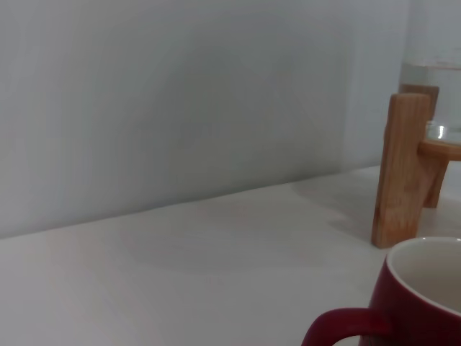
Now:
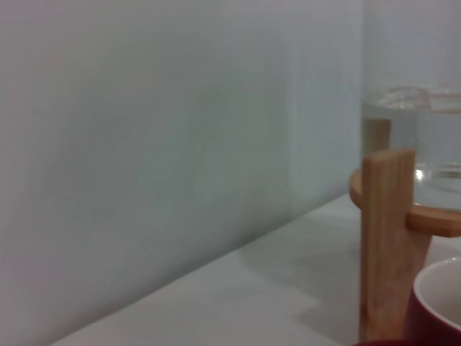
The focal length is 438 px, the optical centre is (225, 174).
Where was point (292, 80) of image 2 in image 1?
[355, 54]
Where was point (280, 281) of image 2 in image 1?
[320, 204]
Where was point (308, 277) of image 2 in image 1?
[343, 205]
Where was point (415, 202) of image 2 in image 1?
[427, 137]
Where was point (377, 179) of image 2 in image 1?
[399, 112]
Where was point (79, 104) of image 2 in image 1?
[193, 46]
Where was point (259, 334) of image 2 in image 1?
[298, 227]
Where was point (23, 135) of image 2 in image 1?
[155, 60]
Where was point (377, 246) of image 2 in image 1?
[392, 162]
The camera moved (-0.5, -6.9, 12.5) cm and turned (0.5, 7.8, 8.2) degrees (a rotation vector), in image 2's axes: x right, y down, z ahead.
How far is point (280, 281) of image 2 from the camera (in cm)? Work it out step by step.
Same point in image 1: (320, 204)
Lens distortion: small
Without the rotation = (320, 204) rotated by (-0.5, -7.8, -8.2) degrees = (263, 198)
Disparity in y = 198 − 281 = -83 px
Pixels from centre = 198 − 174 = 24 px
Depth = (focal length × move down − pixels from centre × move ahead) / disparity = (438 × (-6.9) − 24 × 12.5) / (-83) = (-3022.2 − 300) / (-83) = -3322.2 / (-83) = 40.0 cm
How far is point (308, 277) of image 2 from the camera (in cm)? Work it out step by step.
Same point in image 1: (343, 205)
Lens distortion: small
Without the rotation = (343, 205) rotated by (-0.5, -7.8, -8.2) degrees = (285, 195)
Disparity in y = 195 − 277 = -82 px
Pixels from centre = 195 − 174 = 21 px
Depth = (focal length × move down − pixels from centre × move ahead) / disparity = (438 × (-6.9) − 21 × 12.5) / (-82) = (-3022.2 − 262.5) / (-82) = -3284.7 / (-82) = 40.1 cm
